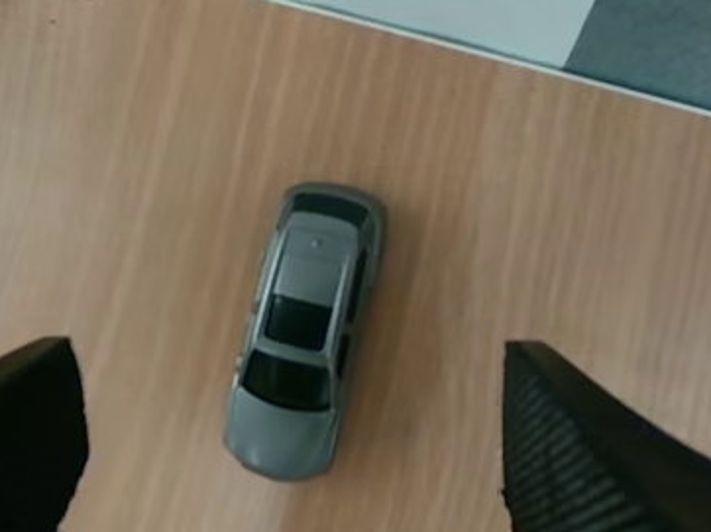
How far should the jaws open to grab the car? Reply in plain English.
2.4 centimetres, roughly.
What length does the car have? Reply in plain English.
I make the car about 6.6 centimetres.
